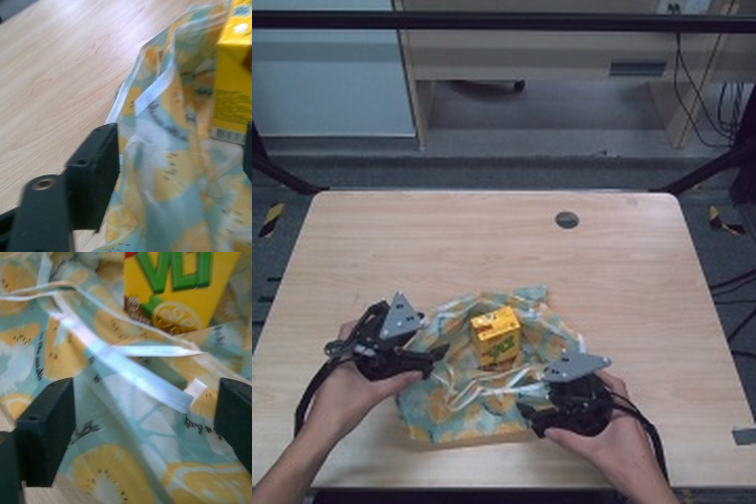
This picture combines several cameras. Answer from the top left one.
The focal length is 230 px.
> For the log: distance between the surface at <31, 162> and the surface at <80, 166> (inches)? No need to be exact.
7 in
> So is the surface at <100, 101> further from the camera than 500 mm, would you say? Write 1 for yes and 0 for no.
0
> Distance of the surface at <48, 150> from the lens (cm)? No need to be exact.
25 cm
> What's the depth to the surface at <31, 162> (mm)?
243 mm
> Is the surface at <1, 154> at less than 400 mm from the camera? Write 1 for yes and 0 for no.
1
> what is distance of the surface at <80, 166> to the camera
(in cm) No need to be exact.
7 cm
